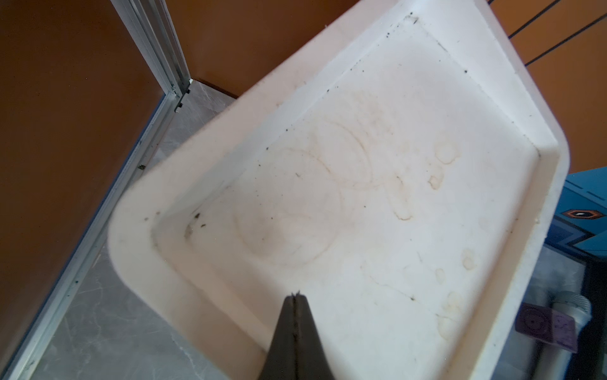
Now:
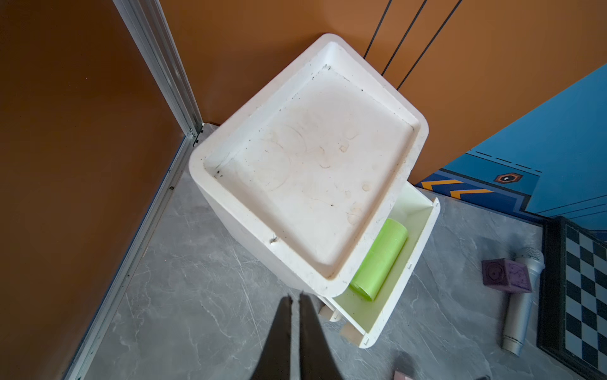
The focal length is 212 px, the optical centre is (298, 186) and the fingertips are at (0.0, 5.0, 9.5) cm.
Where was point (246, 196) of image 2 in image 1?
[252, 275]
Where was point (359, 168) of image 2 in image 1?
[459, 223]
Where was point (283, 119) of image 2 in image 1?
[333, 111]
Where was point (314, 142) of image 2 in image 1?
[386, 163]
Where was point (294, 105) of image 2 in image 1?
[353, 85]
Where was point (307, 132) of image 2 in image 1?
[374, 143]
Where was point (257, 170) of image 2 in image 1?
[278, 216]
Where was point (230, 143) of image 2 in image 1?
[227, 164]
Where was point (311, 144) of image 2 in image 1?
[380, 169]
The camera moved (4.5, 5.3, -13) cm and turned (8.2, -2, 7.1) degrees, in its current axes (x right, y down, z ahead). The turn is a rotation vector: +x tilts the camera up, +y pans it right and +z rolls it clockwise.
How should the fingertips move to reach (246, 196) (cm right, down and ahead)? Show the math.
Same point in image 1: (252, 275)
Lens distortion: small
Corrected for the turn = (252, 275) rotated by (-8.2, 2, -7.1) degrees = (271, 318)
Shift in y = 318 − 196 = 122 px
Pixels from centre = 318 − 186 = 132 px
Depth = (focal length × move down − pixels from centre × move ahead) / shift = (212 × 5.3 − 132 × (-13)) / 122 = (1123.6 − (-1716)) / 122 = 2839.6 / 122 = 23.3 cm
Right of the camera = (x − centre x) × depth / focal length = (246 − 298) × 23.3 / 212 = -5.7 cm
Down from the camera = (y − centre y) × depth / focal length = (196 − 186) × 23.3 / 212 = 1.1 cm
Offset = (right, down, depth) − fingertips = (-5.7, 1.1, 23.3) − (0.0, 5.0, 9.5) = (-5.7, -3.9, 13.8) cm
Would closing now pinch that exact spot? no
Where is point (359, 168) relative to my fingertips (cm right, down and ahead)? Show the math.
Same point in image 1: (459, 223)
Lens distortion: small
Corrected for the turn = (459, 223) rotated by (-8.2, 2, -7.1) degrees = (482, 235)
Shift in x = 482 − 359 = 123 px
Pixels from centre = 482 − 298 = 184 px
Depth = (focal length × move right − pixels from centre × move ahead) / shift = (212 × 4.5 − 184 × (-13)) / 123 = (954 − (-2392)) / 123 = 3346 / 123 = 27.2 cm
Right of the camera ≈ 7.7 cm
Down from the camera ≈ -2.2 cm
Offset = (right, down, depth) − fingertips = (7.7, -2.2, 27.2) − (0.0, 5.0, 9.5) = (7.7, -7.2, 17.7) cm
Would closing now pinch that exact spot? no
